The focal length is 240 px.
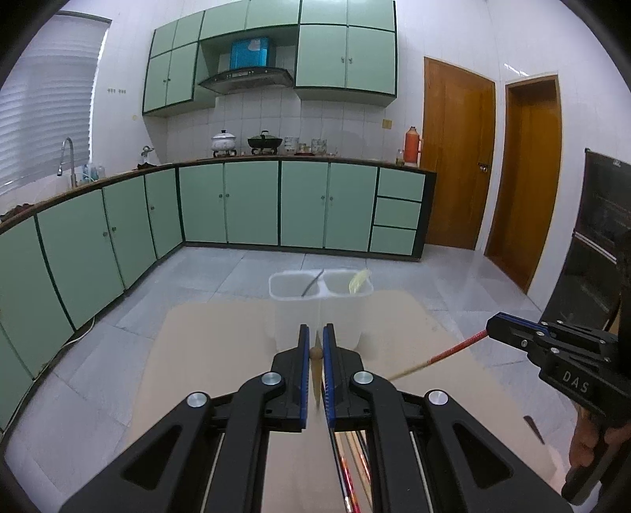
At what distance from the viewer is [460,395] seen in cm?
29.4

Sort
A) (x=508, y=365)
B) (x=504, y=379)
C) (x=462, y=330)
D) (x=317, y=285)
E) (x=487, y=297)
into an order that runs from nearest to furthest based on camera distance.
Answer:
1. (x=317, y=285)
2. (x=504, y=379)
3. (x=508, y=365)
4. (x=462, y=330)
5. (x=487, y=297)

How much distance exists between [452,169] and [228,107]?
2.33 metres

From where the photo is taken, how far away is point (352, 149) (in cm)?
204.5

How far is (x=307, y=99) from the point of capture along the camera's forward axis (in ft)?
5.96

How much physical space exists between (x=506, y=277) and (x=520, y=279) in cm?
15.6

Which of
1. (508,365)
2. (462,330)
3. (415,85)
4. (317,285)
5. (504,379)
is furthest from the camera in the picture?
(415,85)

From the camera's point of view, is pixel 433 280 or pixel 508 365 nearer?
pixel 508 365

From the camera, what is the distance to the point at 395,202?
1.72 m

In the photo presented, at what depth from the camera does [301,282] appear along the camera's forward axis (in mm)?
376

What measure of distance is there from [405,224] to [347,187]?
541 mm

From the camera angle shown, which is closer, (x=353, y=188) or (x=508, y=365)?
(x=508, y=365)

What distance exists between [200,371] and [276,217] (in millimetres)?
1642

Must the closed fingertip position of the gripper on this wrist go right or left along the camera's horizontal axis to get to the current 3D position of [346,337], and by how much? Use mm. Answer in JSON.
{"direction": "right", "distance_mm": 49}

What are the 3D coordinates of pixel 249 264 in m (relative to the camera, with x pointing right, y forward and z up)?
(-0.499, 1.774, 0.032)

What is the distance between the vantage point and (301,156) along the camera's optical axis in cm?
163.4

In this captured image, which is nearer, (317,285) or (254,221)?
(317,285)

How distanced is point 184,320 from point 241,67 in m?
1.96

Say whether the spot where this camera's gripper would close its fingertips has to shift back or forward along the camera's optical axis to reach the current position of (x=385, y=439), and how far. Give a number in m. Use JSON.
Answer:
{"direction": "back", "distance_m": 0.080}

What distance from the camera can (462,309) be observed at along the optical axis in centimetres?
135.8

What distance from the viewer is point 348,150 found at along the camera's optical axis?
6.728 ft

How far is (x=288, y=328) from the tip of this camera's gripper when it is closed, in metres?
0.22

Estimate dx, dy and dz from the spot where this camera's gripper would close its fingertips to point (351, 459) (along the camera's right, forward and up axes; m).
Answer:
(0.043, 0.089, -0.192)

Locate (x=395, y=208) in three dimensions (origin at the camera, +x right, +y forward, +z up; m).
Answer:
(0.610, 1.742, 0.463)

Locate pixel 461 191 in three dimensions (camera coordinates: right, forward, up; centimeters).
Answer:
(153.3, 211.6, 81.0)

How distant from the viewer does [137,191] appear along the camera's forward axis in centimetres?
127.7

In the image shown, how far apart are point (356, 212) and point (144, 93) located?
237.9 centimetres
